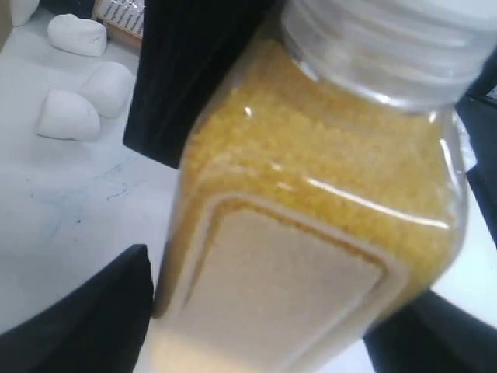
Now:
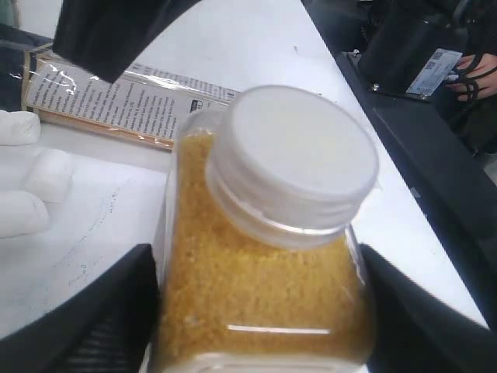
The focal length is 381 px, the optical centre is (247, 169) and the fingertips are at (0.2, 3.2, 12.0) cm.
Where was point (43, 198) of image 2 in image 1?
[97, 109]
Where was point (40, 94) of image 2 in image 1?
[112, 7]
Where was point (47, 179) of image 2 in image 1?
[104, 90]
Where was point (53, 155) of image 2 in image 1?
[114, 68]
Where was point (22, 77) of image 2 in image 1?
out of view
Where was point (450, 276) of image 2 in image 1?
out of view
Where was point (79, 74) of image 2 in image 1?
out of view
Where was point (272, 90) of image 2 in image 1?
out of view
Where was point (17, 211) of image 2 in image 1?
[70, 112]
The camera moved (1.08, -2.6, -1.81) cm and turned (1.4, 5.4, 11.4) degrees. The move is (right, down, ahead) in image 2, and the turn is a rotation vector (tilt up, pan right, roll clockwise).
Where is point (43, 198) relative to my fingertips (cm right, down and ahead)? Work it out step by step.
Same point in image 1: (97, 109)
Lens distortion: small
With the camera's turn undone = (97, 109) rotated by (-1.4, -5.4, -11.4) degrees = (46, 152)
Disparity in y = 152 - 198 = -46 px
Pixels from centre = 152 - 169 = -17 px
Depth = (focal length * move down - pixels from centre * move ahead) / disparity = (381 * (-2.6) - (-17) * (-1.81)) / (-46) = (-990.6 - 30.77) / (-46) = -1021.37 / (-46) = 22.2 cm
Right of the camera = (x - centre x) * depth / focal length = (43 - 247) * 22.2 / 381 = -11.9 cm
Down from the camera = (y - centre y) * depth / focal length = (198 - 169) * 22.2 / 381 = 1.7 cm
From the fingertips = (right, down, depth) - fingertips = (-11.9, 1.7, 22.2) - (0.2, 3.2, 12.0) = (-12.1, -1.5, 10.2) cm
Between the fingers? no
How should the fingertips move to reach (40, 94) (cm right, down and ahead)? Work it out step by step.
Same point in image 1: (112, 7)
Lens distortion: small
With the camera's turn undone = (112, 7) rotated by (-1.4, -5.4, -11.4) degrees = (42, 46)
Disparity in y = 46 - 94 = -48 px
Pixels from centre = 46 - 169 = -123 px
Depth = (focal length * move down - pixels from centre * move ahead) / disparity = (381 * (-2.6) - (-123) * (-1.81)) / (-48) = (-990.6 - 222.63) / (-48) = -1213.23 / (-48) = 25.3 cm
Right of the camera ~ -13.6 cm
Down from the camera ~ -4.9 cm
From the fingertips = (right, down, depth) - fingertips = (-13.6, -4.9, 25.3) - (0.2, 3.2, 12.0) = (-13.8, -8.1, 13.3) cm
Between the fingers? no
